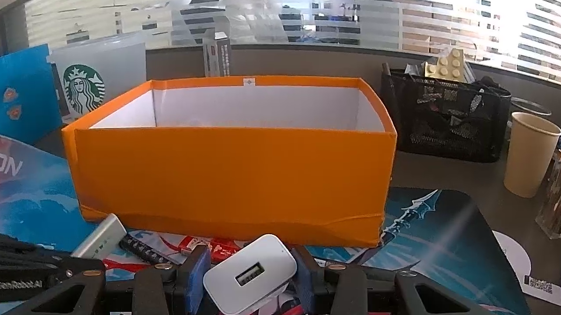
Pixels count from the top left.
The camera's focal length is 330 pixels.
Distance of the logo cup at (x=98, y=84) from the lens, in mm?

387 millimetres

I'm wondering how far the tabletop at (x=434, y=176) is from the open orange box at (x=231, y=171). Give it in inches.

11.0 inches

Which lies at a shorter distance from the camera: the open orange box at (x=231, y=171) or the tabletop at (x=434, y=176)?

the open orange box

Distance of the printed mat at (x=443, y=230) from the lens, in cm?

26.8 centimetres

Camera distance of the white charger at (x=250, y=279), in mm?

127 millimetres

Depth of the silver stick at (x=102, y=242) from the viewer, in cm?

23.6 centimetres

